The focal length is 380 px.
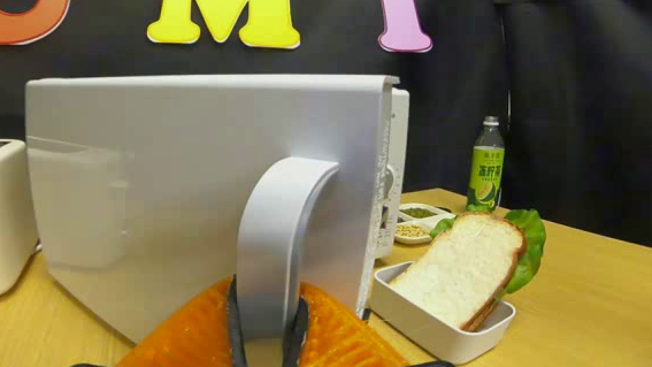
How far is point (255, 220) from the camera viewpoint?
4.59 inches

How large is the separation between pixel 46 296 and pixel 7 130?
1.511 ft

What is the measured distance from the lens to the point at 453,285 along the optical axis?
0.31m

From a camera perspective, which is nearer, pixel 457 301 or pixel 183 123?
pixel 183 123

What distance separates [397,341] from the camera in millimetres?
306

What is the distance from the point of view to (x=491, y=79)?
1.06 m

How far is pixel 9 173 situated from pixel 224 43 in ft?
1.84

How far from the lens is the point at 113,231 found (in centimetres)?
18.9

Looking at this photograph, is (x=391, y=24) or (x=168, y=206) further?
(x=391, y=24)

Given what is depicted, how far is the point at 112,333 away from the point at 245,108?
0.26 meters

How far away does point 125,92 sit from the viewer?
0.527 feet

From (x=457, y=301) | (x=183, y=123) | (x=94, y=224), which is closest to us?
(x=183, y=123)

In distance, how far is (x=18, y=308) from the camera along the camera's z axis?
0.24 metres

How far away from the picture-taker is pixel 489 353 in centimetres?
27.0

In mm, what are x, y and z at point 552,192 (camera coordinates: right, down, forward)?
(701, 64, 985)

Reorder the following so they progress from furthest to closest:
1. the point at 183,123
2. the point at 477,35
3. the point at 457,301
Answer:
the point at 477,35
the point at 457,301
the point at 183,123

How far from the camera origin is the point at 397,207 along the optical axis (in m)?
0.45

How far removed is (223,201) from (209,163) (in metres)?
0.02

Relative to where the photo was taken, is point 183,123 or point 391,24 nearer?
point 183,123

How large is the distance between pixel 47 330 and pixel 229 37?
70.4cm

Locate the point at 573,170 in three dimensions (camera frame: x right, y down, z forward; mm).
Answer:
(752, -4, 933)

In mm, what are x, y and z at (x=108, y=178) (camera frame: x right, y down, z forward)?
(-120, 1, 180)

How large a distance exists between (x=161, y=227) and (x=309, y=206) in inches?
3.63
